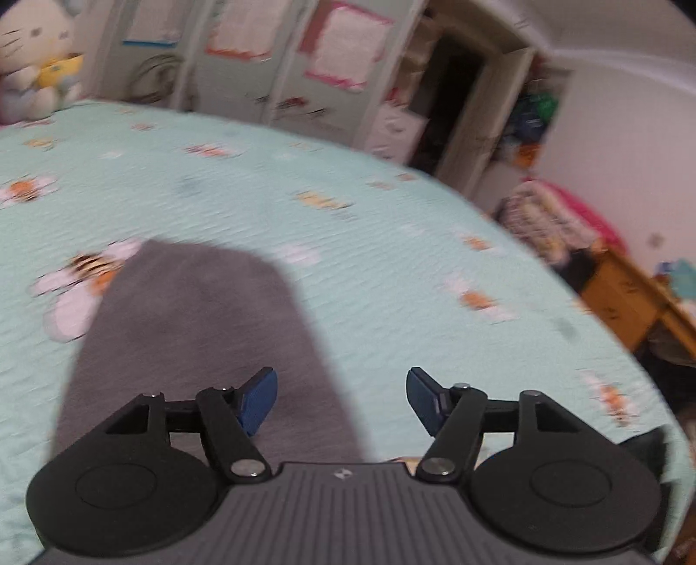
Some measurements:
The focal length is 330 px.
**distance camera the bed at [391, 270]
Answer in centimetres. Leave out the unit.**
49.4

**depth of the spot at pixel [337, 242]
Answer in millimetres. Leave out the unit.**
507

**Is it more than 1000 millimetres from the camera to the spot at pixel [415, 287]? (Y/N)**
N.

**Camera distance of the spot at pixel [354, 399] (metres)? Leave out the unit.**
0.260

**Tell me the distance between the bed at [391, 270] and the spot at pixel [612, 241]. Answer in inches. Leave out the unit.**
55.9

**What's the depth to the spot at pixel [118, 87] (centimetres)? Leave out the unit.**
148.2

